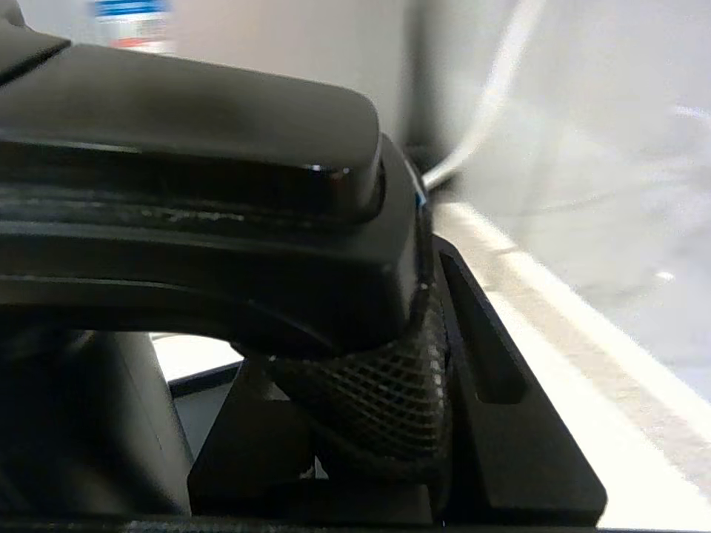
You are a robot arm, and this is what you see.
farther item, point x=569, y=95 vs point x=215, y=112: Point x=569, y=95.
depth of point x=384, y=367: 2.4 in.
Euclidean point x=677, y=437–point x=569, y=95: 9.8 in.
point x=202, y=228 or point x=708, y=268 farther away: Point x=708, y=268.
point x=640, y=70 distance from lens: 12.0 in.
